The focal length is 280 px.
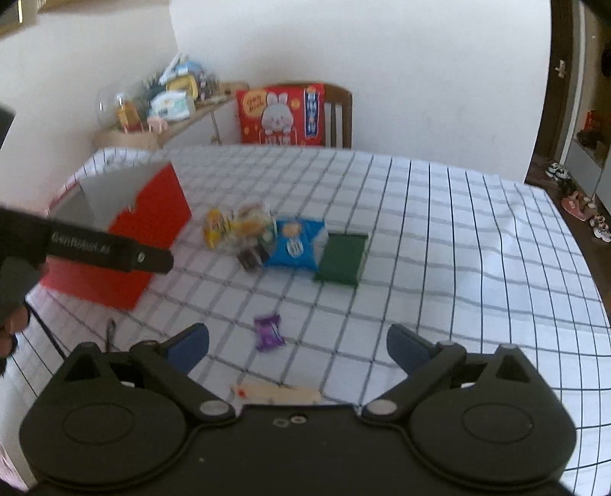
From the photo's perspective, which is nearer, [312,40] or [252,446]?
[252,446]

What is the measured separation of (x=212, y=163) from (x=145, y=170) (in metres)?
0.204

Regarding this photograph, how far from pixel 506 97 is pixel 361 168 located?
85.7 centimetres

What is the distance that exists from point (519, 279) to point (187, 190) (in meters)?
0.579

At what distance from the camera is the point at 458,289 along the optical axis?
0.291m

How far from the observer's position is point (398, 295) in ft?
0.980

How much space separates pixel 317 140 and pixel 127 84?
2.514ft

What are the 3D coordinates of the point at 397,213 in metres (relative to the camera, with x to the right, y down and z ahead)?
(0.143, -0.069, 0.397)

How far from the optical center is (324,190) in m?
0.455

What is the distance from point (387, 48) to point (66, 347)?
1227 millimetres

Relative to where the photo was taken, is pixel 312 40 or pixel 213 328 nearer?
pixel 213 328

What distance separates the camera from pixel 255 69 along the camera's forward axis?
100.9cm

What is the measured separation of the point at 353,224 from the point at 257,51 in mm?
1022

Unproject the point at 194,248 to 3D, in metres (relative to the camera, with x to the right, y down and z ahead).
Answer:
(-0.153, -0.016, 0.392)

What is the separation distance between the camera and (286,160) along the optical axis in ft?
1.792

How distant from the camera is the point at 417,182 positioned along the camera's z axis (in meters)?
0.449

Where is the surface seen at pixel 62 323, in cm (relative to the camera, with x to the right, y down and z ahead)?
(-36.7, 9.8, 31.4)

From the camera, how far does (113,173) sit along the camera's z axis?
1.366 feet

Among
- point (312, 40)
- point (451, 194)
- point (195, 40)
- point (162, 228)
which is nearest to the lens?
point (162, 228)

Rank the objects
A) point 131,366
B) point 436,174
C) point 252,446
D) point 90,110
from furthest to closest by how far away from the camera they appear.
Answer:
1. point 90,110
2. point 436,174
3. point 131,366
4. point 252,446

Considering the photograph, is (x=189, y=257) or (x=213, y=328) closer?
(x=213, y=328)

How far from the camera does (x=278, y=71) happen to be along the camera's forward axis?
0.994 m

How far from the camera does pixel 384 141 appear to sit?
42.70 inches
